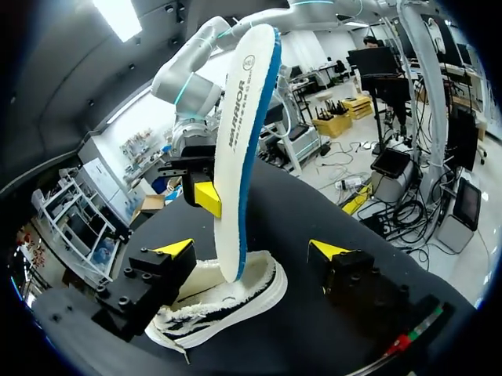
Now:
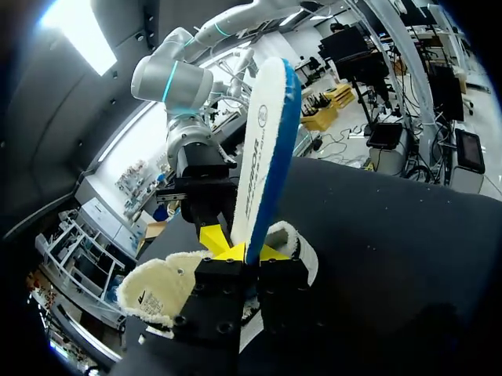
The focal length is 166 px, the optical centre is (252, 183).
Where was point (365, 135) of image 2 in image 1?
[373, 153]
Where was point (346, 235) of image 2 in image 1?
[312, 270]
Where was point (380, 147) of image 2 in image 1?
[383, 173]
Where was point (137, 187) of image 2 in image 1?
[141, 154]
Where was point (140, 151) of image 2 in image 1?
[149, 119]
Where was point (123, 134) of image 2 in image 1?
[136, 100]
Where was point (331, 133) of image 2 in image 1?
[341, 142]
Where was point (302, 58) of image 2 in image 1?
[329, 59]
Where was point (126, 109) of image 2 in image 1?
[144, 76]
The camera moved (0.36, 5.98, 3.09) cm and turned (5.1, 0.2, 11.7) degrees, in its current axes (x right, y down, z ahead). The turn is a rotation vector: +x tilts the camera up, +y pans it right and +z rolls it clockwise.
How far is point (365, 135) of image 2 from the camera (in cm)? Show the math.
Match in image 1: (373, 153)
Lens distortion: too large to triangulate
Estimated depth ≈ 133.1 cm
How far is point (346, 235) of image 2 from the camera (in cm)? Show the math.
Match in image 1: (312, 270)
Lens distortion: too large to triangulate
Estimated depth ≈ 15.2 cm
